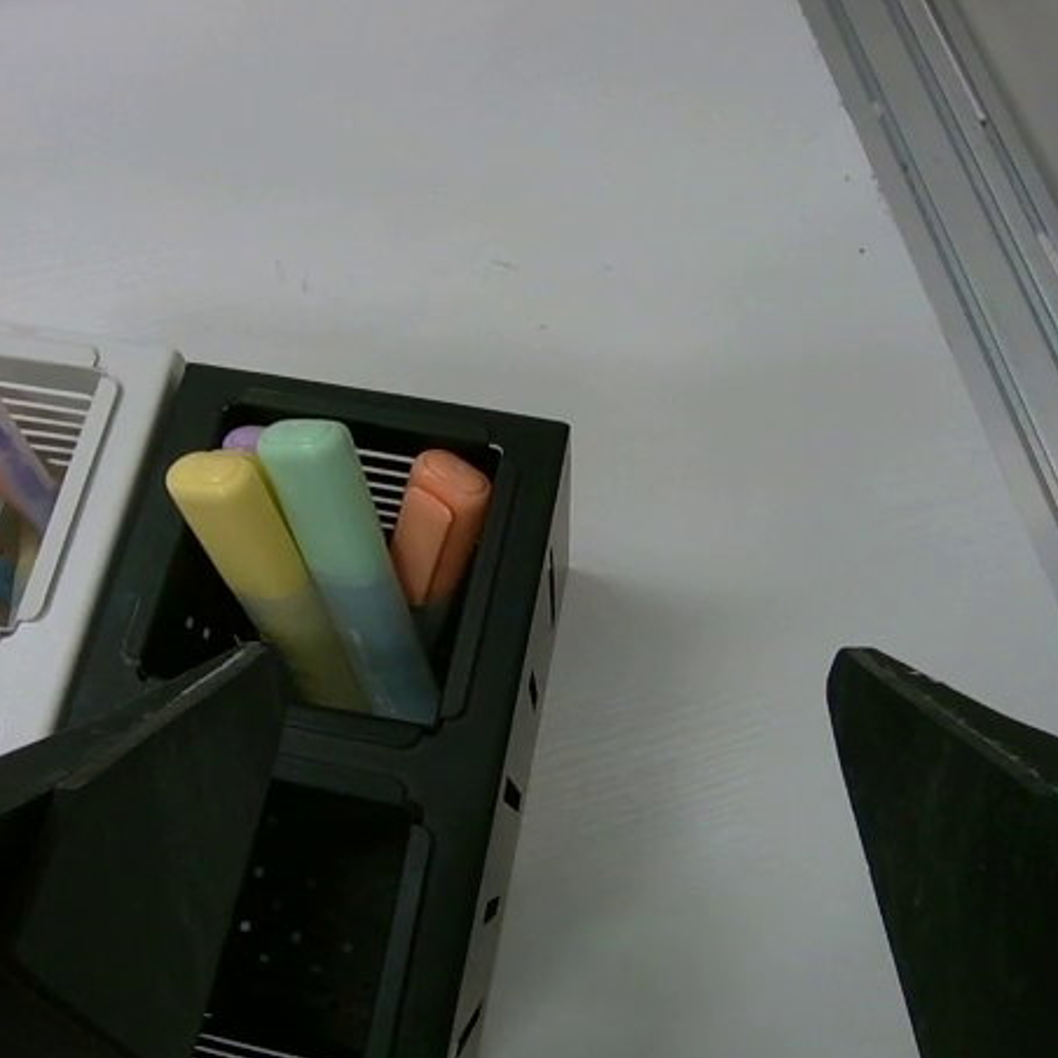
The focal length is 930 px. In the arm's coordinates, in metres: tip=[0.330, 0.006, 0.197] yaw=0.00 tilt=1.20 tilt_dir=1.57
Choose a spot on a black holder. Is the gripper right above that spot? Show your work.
Black holder: pixel (502, 752)
Going straight down, the gripper lands at: (565, 778)
Gap right in the picture ≈ -0.014 m
Gap up in the picture ≈ -0.005 m (measured in the arm's xy plane; from this camera angle, the point appears above the landing spot)
Picture right, in the arm's axes = (cos(yaw), sin(yaw)) = (cos(0.00), sin(0.00)) = (1.000, 0.000)
Picture up, in the arm's axes = (-sin(yaw), cos(yaw)) = (0.000, 1.000)
Move = gap right · picture right + gap up · picture up = -0.014 · (1.000, 0.000) + (-0.005) · (0.000, 1.000) = (-0.014, -0.005) m
Goal = tip + move = (0.330, 0.006) + (-0.014, -0.005) = (0.316, 0.001) m
Length of the move = √((-0.014)² + (-0.005)²) = 0.015 m
Lined up (within 0.02 m)? 0.015 < 0.02, so yes
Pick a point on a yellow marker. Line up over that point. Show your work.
Yellow marker: pixel (256, 579)
Going straight down, the gripper lands at: (565, 778)
Gap right in the picture ≈ -0.078 m
Gap up in the picture ≈ 0.040 m
Picture right, in the arm's axes = (cos(yaw), sin(yaw)) = (cos(0.00), sin(0.00)) = (1.000, 0.000)
Picture up, in the arm's axes = (-sin(yaw), cos(yaw)) = (0.000, 1.000)
Move = gap right · picture right + gap up · picture up = -0.078 · (1.000, 0.000) + 0.040 · (0.000, 1.000) = (-0.078, 0.040) m
Goal = tip + move = (0.330, 0.006) + (-0.078, 0.040) = (0.252, 0.046) m
Length of the move = √((-0.078)² + 0.040²) = 0.088 m
Lined up to begin with (within 0.02 m)? 0.088 ≥ 0.02, so no
